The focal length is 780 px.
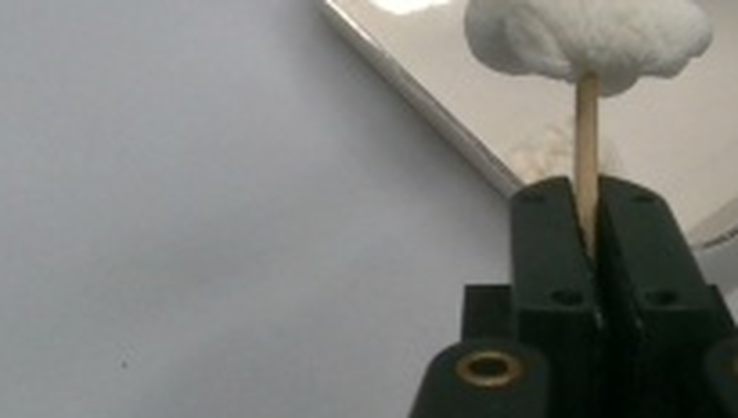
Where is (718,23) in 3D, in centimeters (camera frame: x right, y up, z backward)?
(10.7, 5.7, -22.6)

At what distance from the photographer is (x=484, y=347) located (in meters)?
0.072

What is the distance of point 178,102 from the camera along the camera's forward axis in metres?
0.210

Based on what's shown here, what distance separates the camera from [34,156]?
0.199m

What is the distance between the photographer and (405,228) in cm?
18.3

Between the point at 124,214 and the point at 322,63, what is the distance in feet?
0.219

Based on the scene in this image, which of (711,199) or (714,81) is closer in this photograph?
(711,199)

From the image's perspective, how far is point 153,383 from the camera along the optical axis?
0.161 meters

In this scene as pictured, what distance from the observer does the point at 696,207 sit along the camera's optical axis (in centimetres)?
18.2

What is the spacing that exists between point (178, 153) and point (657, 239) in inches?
5.55

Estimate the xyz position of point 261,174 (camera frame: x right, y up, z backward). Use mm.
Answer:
(-25, 8, -194)

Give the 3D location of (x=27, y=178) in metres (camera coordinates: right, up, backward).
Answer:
(-0.077, 0.007, -0.195)

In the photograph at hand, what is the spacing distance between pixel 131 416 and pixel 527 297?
105 mm

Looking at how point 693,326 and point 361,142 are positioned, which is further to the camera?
point 361,142

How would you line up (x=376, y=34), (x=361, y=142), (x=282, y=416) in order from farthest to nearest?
(x=376, y=34) > (x=361, y=142) > (x=282, y=416)

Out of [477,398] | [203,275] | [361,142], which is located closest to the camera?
[477,398]

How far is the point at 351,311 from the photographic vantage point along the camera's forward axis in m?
0.169

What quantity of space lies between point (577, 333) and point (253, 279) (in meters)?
0.111

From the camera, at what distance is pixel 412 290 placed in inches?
6.77

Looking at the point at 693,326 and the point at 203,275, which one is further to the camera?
the point at 203,275

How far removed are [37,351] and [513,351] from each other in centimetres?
12.4

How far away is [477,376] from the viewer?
2.79 inches

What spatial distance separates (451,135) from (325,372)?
0.061 meters
